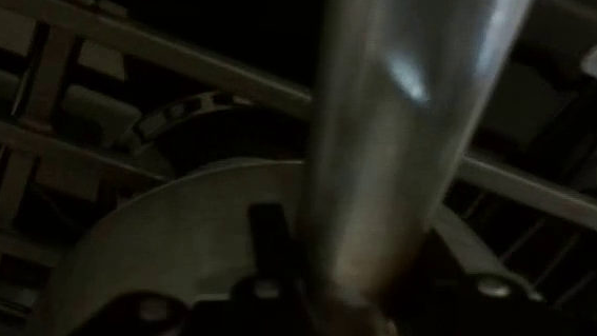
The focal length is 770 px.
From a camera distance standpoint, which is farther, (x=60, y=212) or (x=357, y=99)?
(x=60, y=212)

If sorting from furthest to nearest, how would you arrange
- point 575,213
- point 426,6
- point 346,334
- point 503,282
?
point 575,213 → point 346,334 → point 503,282 → point 426,6

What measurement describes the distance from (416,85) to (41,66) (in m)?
0.162

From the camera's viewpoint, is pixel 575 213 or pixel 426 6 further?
pixel 575 213

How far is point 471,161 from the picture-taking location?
0.884 feet

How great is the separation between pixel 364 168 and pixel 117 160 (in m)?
0.156

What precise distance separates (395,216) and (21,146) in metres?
0.163

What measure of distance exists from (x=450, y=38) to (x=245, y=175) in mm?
109

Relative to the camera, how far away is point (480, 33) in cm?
10.9

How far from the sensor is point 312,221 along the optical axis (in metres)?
0.145

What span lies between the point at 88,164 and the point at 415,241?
15.3 cm

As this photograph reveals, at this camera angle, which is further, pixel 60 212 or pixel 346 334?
pixel 60 212

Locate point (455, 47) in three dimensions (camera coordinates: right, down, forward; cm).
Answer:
(2.1, -1.6, 11.0)

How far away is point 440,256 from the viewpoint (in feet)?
0.476

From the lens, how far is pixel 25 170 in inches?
10.44

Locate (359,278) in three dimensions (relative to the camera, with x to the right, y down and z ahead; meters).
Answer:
(0.011, 0.021, 0.148)

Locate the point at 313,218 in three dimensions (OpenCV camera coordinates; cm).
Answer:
(0.2, 0.9, 14.3)

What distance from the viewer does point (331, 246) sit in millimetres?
144

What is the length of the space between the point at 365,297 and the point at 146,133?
0.476 ft

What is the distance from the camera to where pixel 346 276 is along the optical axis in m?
0.148

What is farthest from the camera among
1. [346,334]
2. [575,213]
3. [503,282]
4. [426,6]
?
[575,213]

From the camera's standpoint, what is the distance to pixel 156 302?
4.67 inches

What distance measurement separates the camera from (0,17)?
0.832 ft
